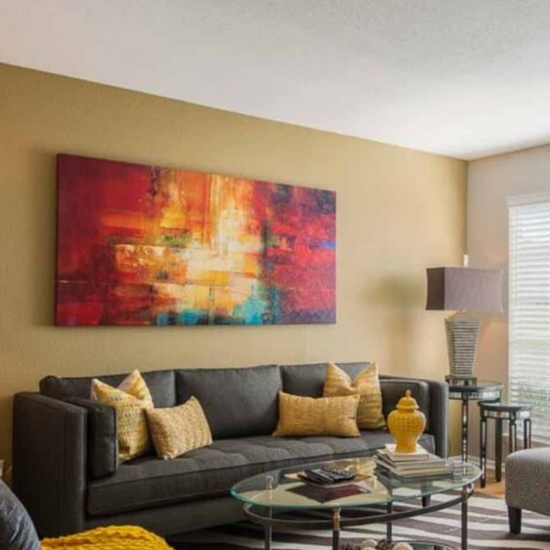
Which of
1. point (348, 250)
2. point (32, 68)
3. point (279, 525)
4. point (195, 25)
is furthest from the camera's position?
point (348, 250)

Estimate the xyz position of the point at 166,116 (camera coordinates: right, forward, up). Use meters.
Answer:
(-0.65, 4.52, 0.96)

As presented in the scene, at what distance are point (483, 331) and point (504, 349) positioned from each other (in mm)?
243

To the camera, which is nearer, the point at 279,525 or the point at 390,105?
the point at 279,525

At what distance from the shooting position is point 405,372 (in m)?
5.55

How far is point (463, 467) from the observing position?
3204 mm

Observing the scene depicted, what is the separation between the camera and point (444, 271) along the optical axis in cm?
512

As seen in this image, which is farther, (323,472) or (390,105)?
(390,105)

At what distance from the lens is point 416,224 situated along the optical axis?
223 inches

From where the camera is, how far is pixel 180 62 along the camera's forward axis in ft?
12.7

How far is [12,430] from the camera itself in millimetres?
3877

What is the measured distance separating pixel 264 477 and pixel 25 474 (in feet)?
4.15

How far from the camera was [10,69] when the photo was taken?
158 inches

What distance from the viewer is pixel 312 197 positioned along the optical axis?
5058mm

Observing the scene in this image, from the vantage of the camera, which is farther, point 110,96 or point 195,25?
point 110,96

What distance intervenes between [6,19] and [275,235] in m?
2.10

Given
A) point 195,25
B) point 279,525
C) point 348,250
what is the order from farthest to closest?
1. point 348,250
2. point 195,25
3. point 279,525

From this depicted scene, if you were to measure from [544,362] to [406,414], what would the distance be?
8.58ft

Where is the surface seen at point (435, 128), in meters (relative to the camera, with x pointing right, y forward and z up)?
(1.11, 5.00, 1.01)

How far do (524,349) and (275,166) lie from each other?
2.38 m

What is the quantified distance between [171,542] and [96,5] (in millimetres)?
2591

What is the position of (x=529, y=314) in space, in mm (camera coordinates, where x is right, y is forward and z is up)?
(1957, 5458, -302)

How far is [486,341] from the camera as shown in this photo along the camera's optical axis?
578 centimetres
